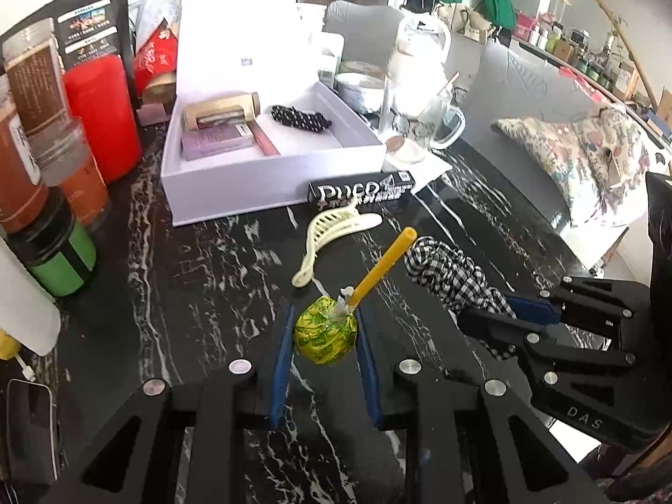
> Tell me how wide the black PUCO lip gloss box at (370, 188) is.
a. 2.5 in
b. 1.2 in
b. 1.2 in
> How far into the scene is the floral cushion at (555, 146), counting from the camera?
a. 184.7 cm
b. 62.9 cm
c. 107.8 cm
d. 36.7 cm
d. 36.7 cm
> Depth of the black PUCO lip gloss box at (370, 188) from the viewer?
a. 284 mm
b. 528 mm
a. 284 mm
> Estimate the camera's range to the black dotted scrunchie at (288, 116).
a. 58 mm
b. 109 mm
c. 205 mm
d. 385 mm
d. 385 mm
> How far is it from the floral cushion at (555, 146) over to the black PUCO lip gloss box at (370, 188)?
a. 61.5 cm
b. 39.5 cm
b. 39.5 cm
